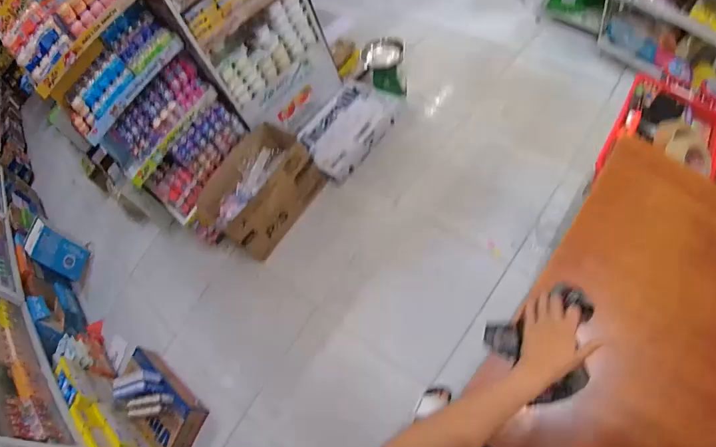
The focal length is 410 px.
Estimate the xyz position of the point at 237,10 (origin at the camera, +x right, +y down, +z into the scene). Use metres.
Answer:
(-0.474, -0.755, 1.290)

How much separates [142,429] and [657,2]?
2.571 m

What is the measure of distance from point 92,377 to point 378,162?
5.092 feet

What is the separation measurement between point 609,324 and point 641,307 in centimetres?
5.5

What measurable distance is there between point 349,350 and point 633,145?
109.6cm

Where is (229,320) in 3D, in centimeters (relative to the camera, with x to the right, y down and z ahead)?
(-52.8, 37.3, 156.0)

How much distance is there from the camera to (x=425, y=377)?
1.266m

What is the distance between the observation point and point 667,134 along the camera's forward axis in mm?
642

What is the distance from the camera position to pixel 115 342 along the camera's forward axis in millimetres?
1733

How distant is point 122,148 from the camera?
1.388 m

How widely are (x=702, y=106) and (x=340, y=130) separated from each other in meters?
1.305

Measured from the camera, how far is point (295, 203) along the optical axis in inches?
64.37

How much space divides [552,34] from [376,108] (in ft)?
3.377

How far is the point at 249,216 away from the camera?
4.659ft

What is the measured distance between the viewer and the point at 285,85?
1586 millimetres

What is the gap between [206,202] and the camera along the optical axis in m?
1.595

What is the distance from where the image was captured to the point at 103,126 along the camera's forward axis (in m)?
1.146

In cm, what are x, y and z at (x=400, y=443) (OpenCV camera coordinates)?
(3.3, 21.8, 36.5)
